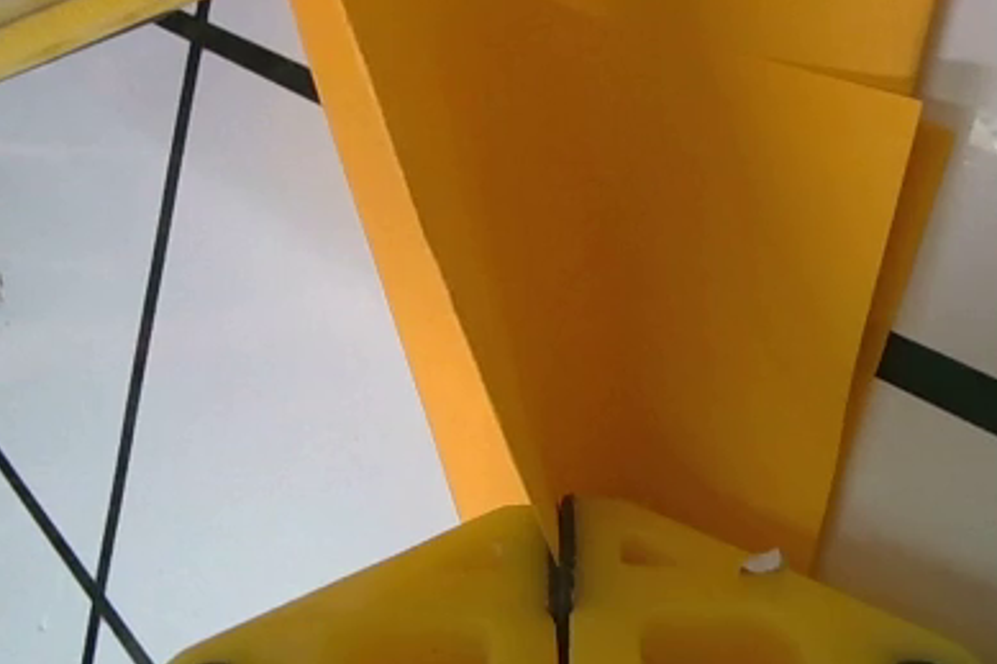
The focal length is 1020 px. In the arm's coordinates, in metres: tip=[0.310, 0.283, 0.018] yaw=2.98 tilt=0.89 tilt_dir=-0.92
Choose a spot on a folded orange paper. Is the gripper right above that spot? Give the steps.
Folded orange paper: pixel (672, 75)
Going straight down, the gripper lands at: (615, 545)
Offset right in the image ≈ 0.014 m
Offset up in the image ≈ 0.044 m
Image right, in the arm's axes = (cos(yaw), sin(yaw)) = (cos(2.98), sin(2.98)) = (-0.987, 0.161)
Image up, in the arm's axes = (-sin(yaw), cos(yaw)) = (-0.161, -0.987)
Move = offset right × image right + offset up × image up = 0.014 × (-0.987, 0.161) + 0.044 × (-0.161, -0.987) = (-0.021, -0.041) m
Target = tip + move = (0.310, 0.283) + (-0.021, -0.041) = (0.289, 0.242) m
Distance to move = √((-0.021)² + (-0.041)²) = 0.046 m
Lined up (within 0.02 m)? 0.046 ≥ 0.02, so no
